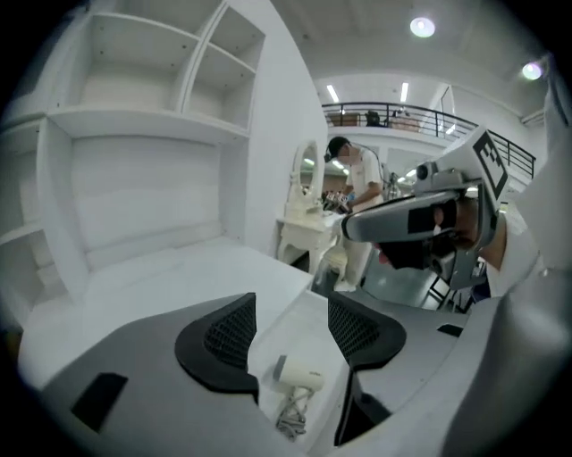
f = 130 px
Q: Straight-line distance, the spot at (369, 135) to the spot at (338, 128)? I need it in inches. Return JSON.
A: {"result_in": 34.0}
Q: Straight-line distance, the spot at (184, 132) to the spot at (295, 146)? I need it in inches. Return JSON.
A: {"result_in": 43.7}
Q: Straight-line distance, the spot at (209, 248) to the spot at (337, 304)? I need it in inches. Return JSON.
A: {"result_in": 26.5}
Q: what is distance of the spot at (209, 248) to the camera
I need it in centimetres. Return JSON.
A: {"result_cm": 60.2}
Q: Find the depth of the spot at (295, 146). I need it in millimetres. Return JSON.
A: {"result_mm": 1278}
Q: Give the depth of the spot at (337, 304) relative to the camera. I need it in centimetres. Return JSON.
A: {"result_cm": 7.5}
